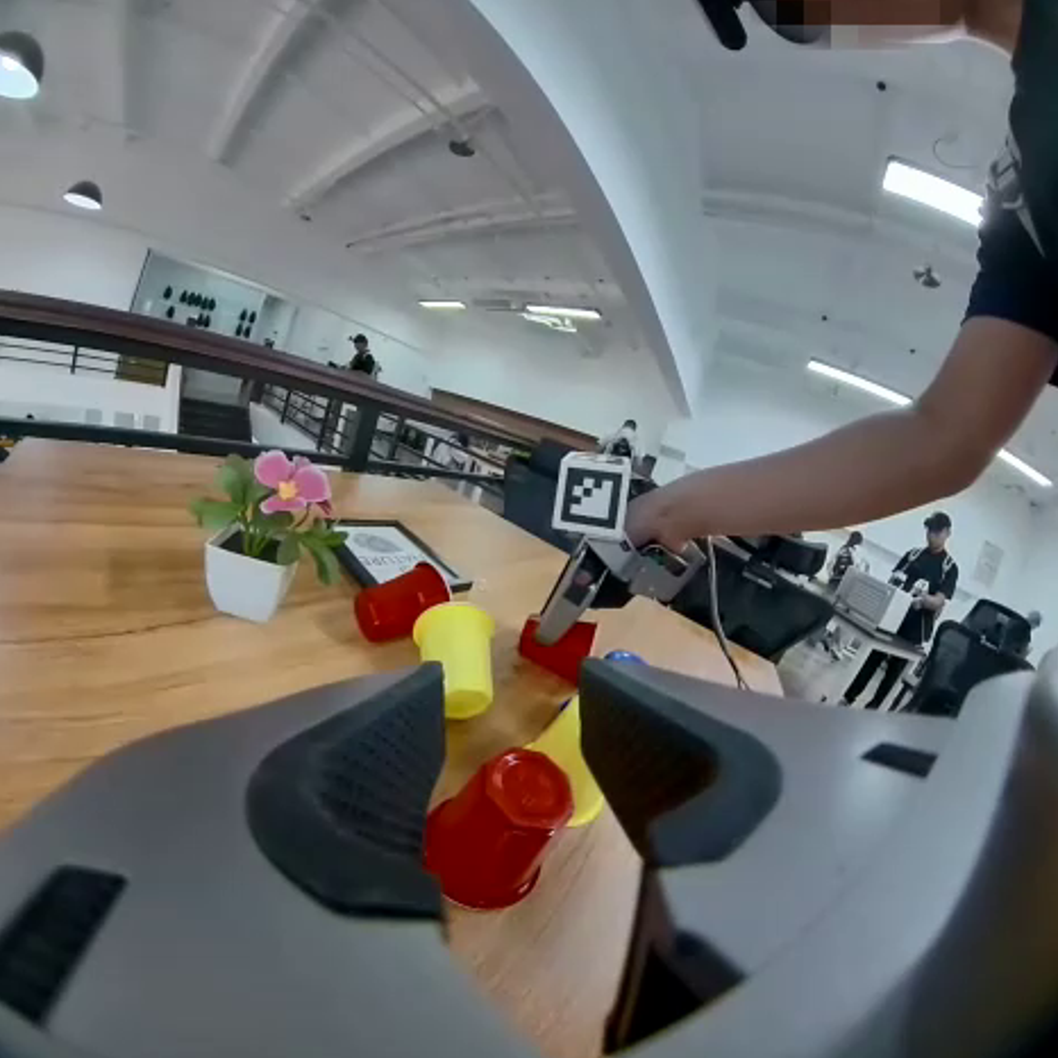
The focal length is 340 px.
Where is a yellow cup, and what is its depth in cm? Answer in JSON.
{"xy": [450, 632], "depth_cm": 26.8}
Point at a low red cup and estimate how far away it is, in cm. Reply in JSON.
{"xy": [561, 657], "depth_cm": 33.0}
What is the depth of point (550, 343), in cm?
524.1
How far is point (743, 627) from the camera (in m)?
1.008
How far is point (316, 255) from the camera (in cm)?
430.0
